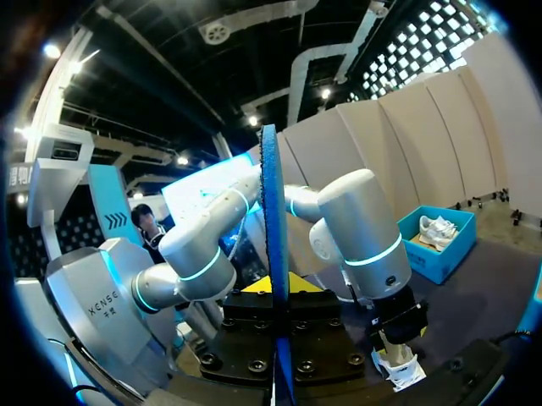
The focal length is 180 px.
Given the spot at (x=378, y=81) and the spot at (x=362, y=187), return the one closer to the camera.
The spot at (x=362, y=187).
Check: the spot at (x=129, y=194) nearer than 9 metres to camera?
Yes.
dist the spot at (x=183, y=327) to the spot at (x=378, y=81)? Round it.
6.3 metres.
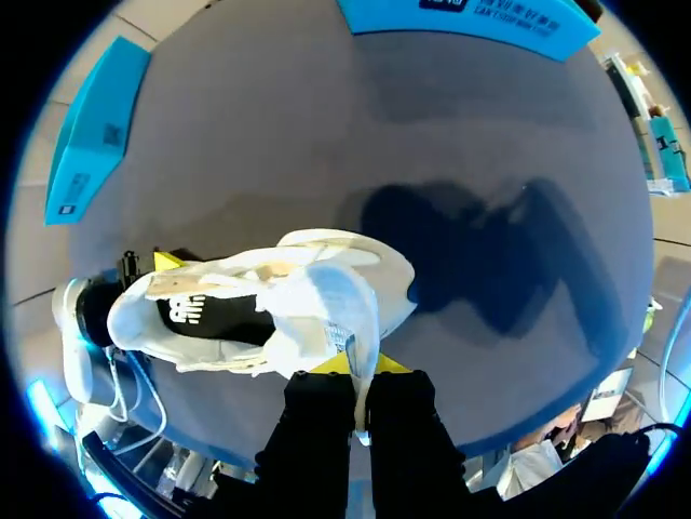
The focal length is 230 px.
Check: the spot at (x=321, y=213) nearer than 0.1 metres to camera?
No.
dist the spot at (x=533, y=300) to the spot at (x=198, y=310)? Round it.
0.4 metres.
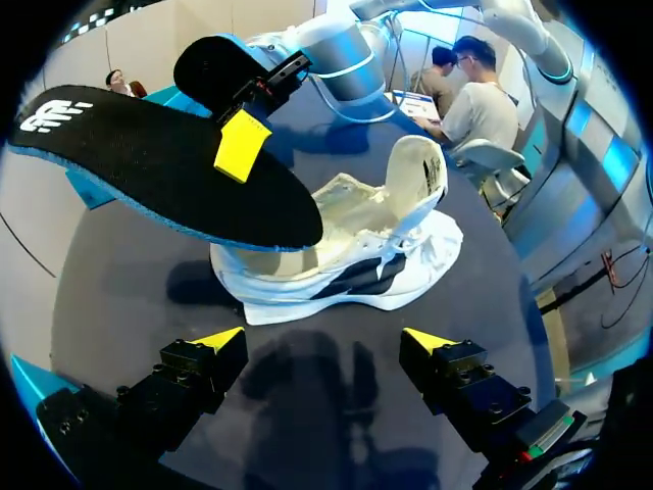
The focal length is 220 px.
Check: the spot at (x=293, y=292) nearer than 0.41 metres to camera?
Yes.
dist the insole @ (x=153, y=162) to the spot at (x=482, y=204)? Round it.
0.5 metres.
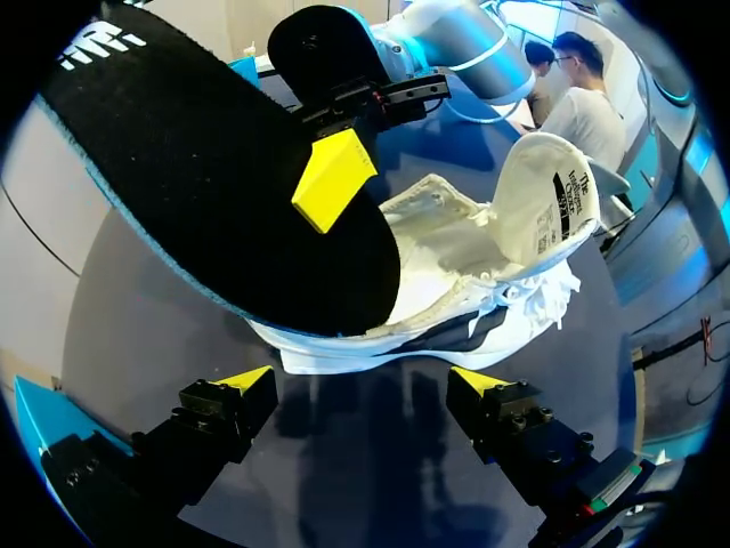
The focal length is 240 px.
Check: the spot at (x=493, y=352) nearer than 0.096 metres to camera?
No.
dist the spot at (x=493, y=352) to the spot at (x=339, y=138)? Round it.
0.2 metres.
